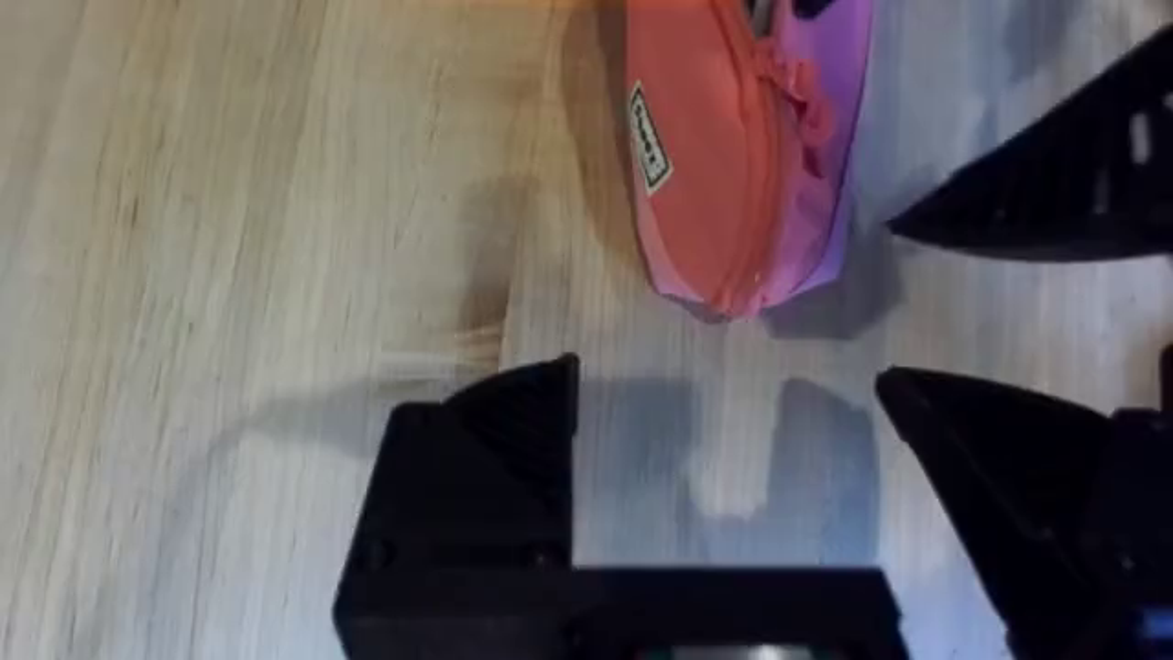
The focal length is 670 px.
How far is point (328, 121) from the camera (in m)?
0.272
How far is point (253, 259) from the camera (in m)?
0.260
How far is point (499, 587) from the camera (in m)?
0.106
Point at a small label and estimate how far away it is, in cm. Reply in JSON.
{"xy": [646, 138], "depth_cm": 24.8}
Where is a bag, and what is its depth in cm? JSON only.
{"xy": [743, 103], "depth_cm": 20.1}
